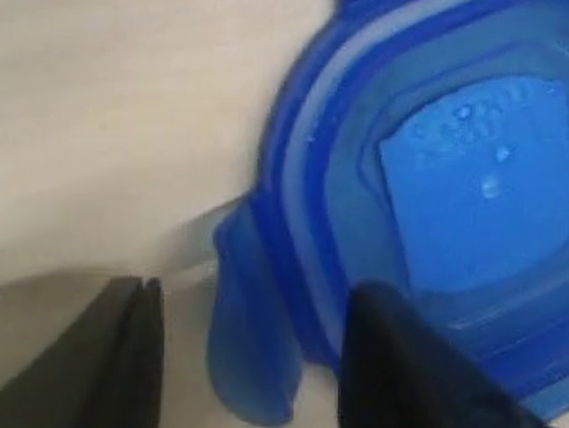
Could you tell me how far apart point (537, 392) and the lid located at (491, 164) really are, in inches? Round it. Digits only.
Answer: 2
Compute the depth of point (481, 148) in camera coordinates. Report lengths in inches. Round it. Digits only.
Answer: 6
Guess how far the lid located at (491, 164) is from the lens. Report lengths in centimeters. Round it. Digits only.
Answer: 14
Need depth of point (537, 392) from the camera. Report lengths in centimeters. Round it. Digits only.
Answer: 16
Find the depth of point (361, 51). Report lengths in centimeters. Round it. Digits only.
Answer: 13
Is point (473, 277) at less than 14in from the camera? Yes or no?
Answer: yes
